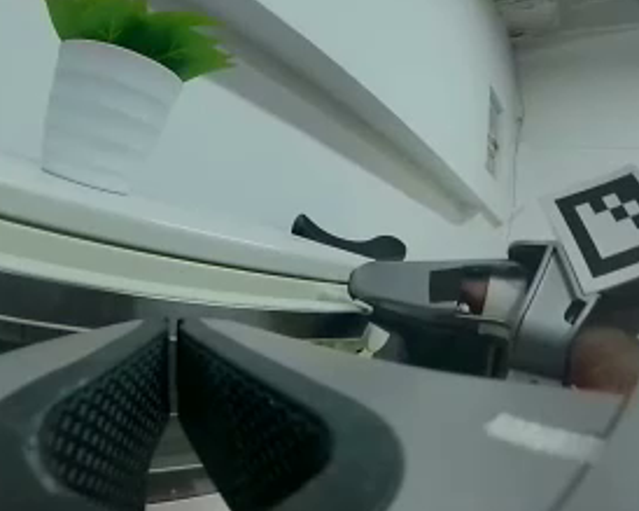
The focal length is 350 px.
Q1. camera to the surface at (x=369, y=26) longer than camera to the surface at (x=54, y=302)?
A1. Yes.

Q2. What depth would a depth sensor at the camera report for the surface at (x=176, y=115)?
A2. Around 66.7 cm.

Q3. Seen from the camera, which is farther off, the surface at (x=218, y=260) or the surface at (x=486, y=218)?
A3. The surface at (x=486, y=218).

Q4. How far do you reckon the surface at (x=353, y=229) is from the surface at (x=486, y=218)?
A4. Around 182.7 cm.

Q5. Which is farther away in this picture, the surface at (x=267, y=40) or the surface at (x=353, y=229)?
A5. The surface at (x=353, y=229).

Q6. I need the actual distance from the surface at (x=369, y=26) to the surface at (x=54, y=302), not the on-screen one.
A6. Around 113.5 cm.

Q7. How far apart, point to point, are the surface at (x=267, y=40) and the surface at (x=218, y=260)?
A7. Around 77.9 cm.

